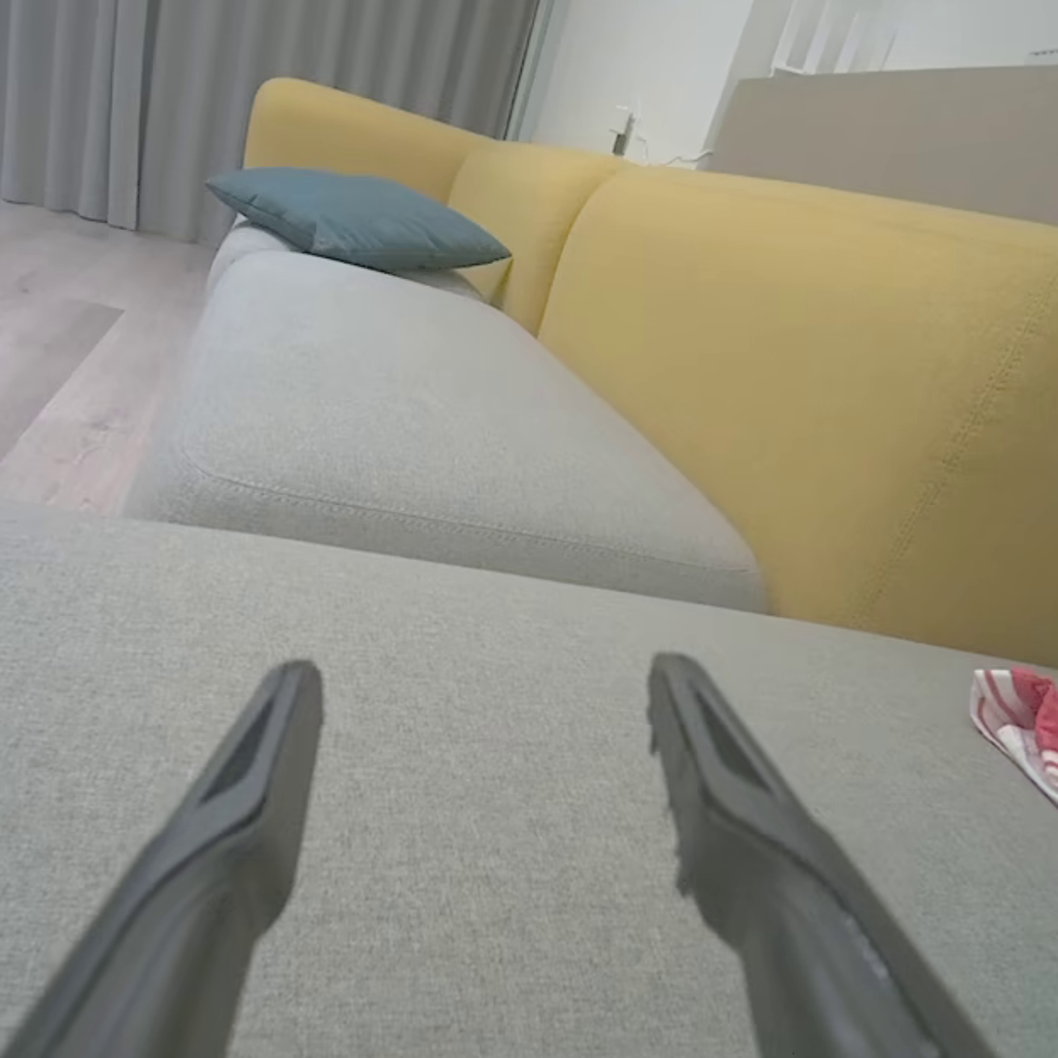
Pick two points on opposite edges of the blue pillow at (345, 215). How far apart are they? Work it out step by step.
Real size ≈ 65.7 cm
Opposite edges: (207, 183), (509, 254)
Size in pixels = √((509 - 207)² + (254 - 183)²) = 310 px
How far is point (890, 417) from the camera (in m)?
0.71
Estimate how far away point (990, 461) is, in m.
0.66
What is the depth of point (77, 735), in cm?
27.8
